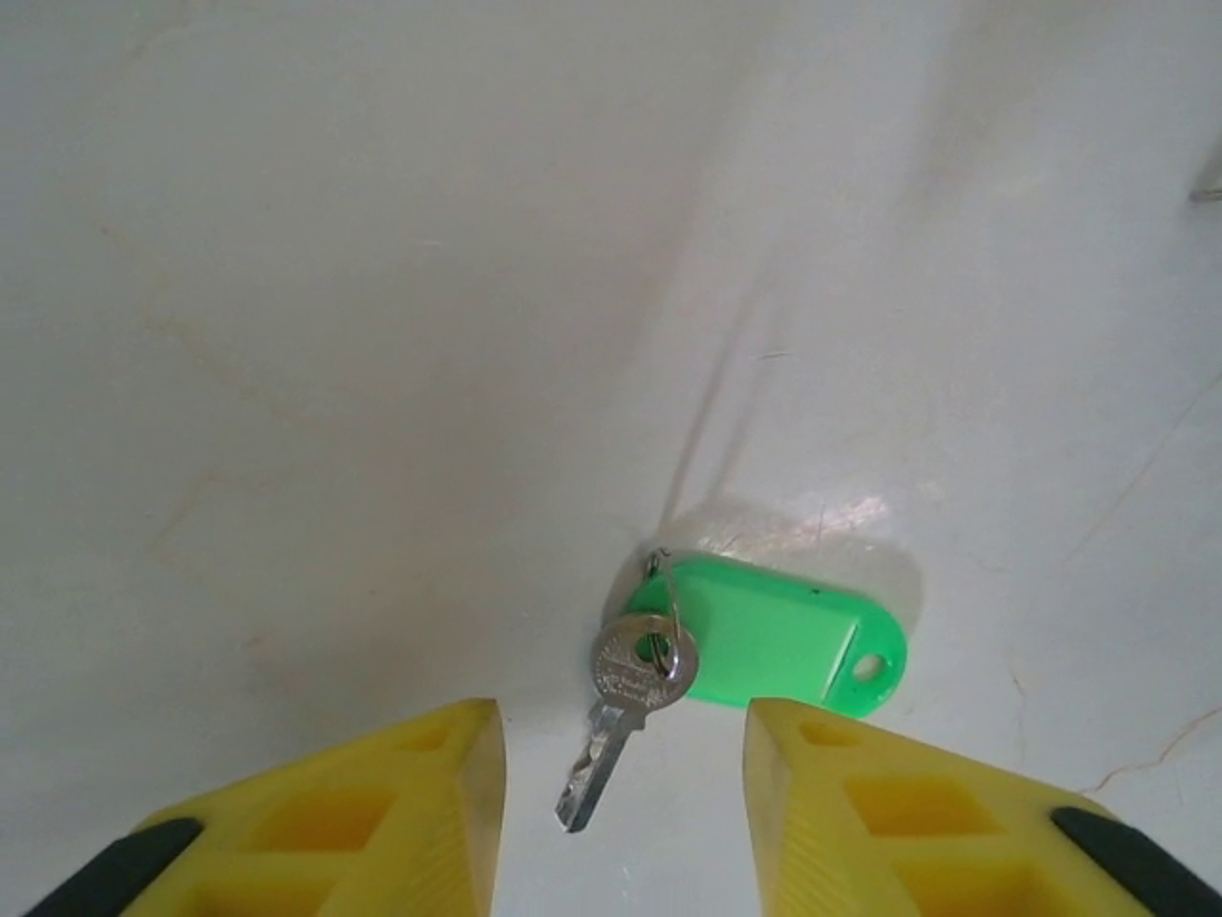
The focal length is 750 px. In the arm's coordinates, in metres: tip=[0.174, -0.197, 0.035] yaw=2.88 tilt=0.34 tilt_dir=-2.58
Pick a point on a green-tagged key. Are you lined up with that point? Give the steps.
Green-tagged key: pixel (764, 640)
Going straight down, the gripper lands at: (596, 673)
Error right in the picture ~ 0.026 m
Error up in the picture ~ 0.002 m
Picture right, in the arm's axes = (cos(yaw), sin(yaw)) = (cos(2.88), sin(2.88)) = (-0.966, 0.259)
Picture up, in the arm's axes = (-sin(yaw), cos(yaw)) = (-0.259, -0.966)
Move = error right * picture right + error up * picture up = 0.026 * (-0.966, 0.259) + 0.002 * (-0.259, -0.966) = (-0.026, 0.005) m
Goal = tip + move = (0.174, -0.197) + (-0.026, 0.005) = (0.148, -0.192) m
Length of the move = sqrt((-0.026)**2 + 0.005**2) = 0.026 m
Lined up (within 0.02 m)? 0.026 >= 0.02, so no
